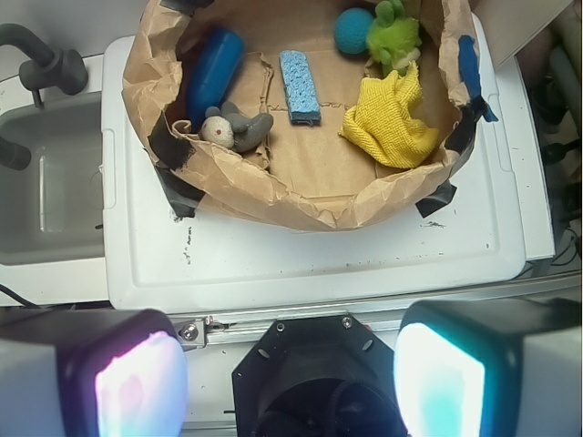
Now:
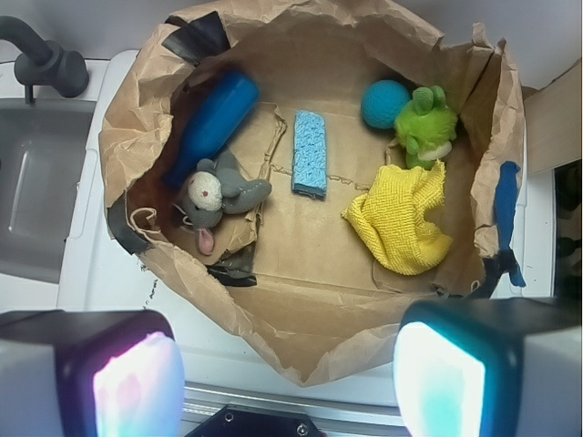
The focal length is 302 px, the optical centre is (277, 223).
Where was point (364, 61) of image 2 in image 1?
out of view
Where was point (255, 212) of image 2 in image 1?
[263, 146]
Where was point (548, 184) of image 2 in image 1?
[515, 73]
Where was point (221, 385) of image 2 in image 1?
[267, 305]
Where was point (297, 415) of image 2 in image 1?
[339, 313]
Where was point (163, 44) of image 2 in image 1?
[161, 4]
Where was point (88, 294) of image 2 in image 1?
[133, 254]
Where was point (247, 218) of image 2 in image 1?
[257, 151]
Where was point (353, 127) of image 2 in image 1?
[332, 58]
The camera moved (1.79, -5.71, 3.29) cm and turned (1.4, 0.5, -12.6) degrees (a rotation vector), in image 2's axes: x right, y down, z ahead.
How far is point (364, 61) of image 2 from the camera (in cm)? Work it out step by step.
Match in image 1: out of view, so can't triangulate
Depth by eye ≈ 23.9 cm
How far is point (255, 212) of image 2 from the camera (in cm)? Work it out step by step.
Match in image 1: (263, 146)
Lens distortion: small
With the camera's turn undone = (263, 146) rotated by (-1.4, -0.5, 12.6) degrees = (277, 152)
Shift in y = 152 − 212 = -60 px
Pixels from centre = 152 − 223 = -71 px
Depth = (focal length × move down − pixels from centre × move ahead) / shift = (302 × (-5.71) − (-71) × 3.29) / (-60) = (-1724.42 − (-233.59)) / (-60) = -1490.83 / (-60) = 24.8 cm
